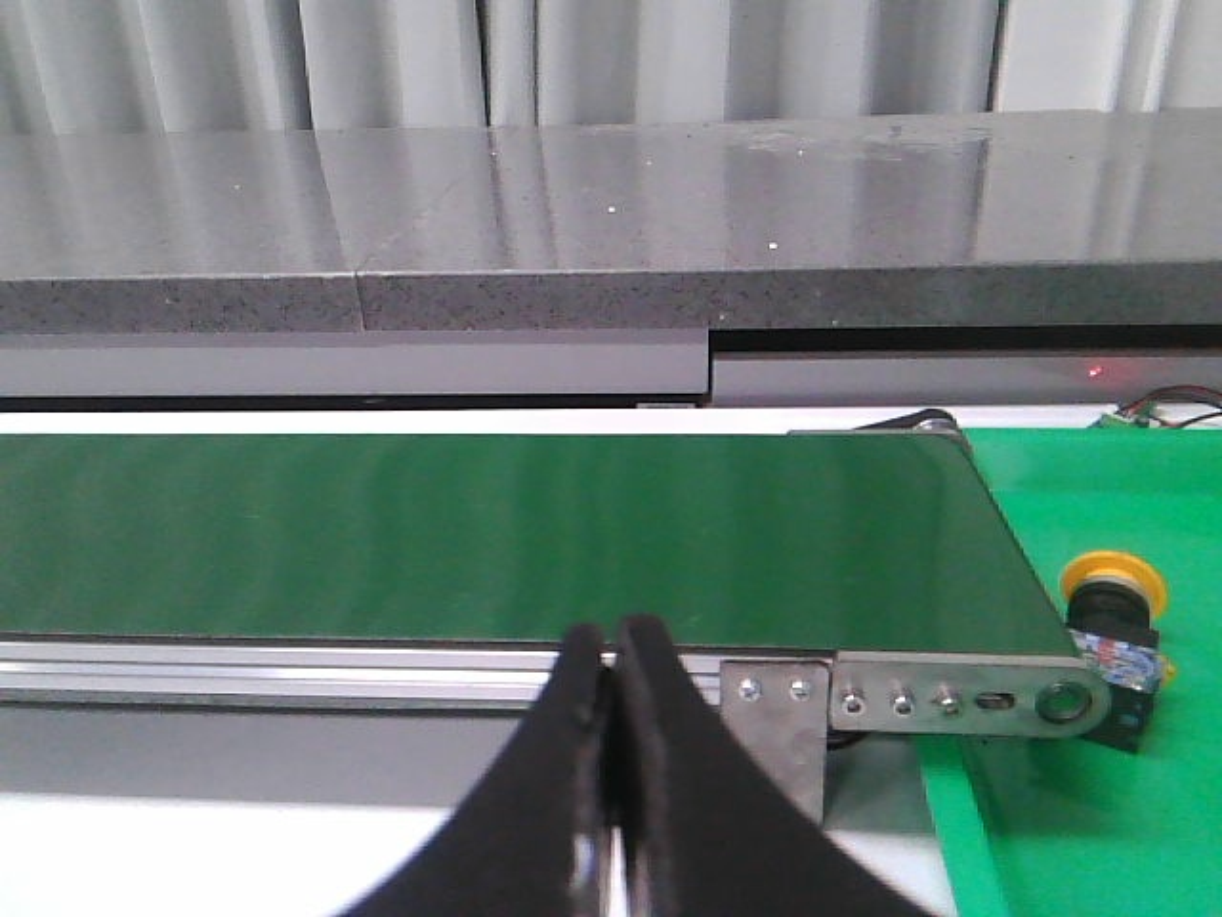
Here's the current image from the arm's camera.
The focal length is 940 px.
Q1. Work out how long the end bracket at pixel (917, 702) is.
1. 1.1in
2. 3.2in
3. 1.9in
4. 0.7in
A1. 2

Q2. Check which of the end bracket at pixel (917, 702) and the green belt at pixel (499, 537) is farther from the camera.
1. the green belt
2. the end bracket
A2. 1

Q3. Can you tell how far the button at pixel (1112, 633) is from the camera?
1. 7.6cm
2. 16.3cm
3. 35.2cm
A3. 3

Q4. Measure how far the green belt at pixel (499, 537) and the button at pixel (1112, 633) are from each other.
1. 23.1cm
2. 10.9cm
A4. 1

